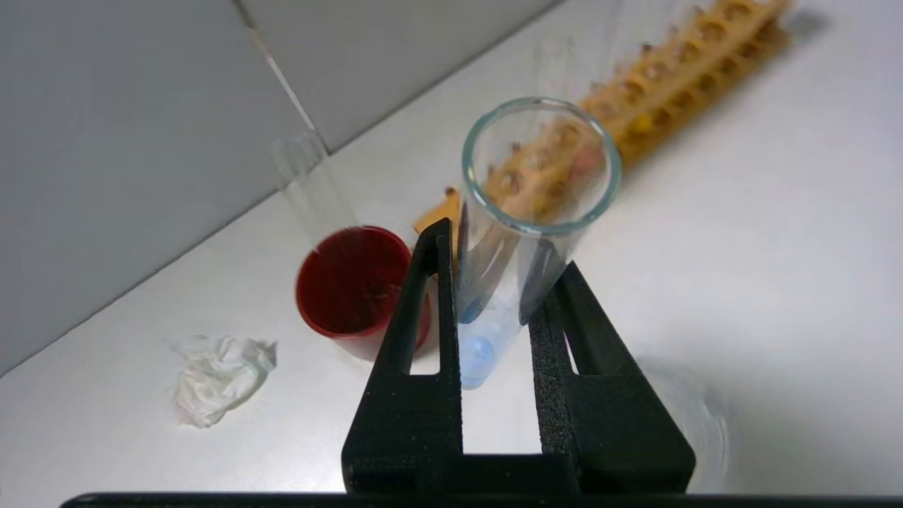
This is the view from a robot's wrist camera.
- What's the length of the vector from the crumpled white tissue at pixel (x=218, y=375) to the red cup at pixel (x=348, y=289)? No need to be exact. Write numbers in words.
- one hundred thirty-two millimetres
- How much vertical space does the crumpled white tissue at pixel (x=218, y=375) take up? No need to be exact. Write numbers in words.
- thirty-one millimetres
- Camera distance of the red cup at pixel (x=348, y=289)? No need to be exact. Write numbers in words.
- three hundred fifty-one millimetres
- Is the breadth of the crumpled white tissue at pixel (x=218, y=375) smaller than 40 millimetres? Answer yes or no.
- no
